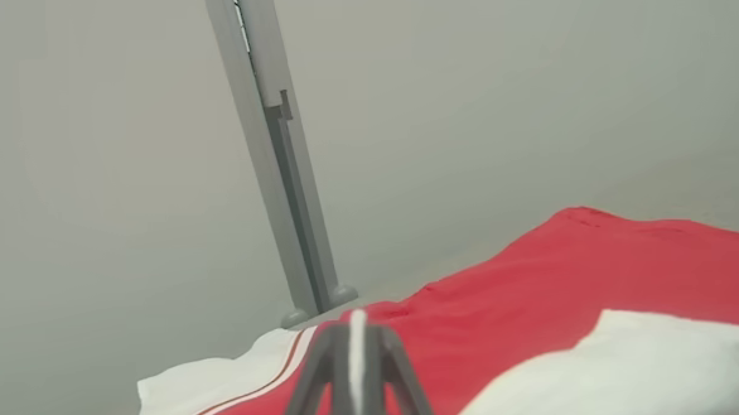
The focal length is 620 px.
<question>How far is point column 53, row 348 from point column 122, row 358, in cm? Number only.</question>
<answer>6.9</answer>
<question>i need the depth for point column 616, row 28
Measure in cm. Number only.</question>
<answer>93.5</answer>
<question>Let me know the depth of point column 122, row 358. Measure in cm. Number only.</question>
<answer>64.0</answer>
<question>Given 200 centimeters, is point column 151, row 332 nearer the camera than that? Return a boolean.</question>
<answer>True</answer>
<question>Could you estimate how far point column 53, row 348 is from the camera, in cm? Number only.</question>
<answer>60.4</answer>
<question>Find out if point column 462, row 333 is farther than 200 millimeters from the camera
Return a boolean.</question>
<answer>True</answer>
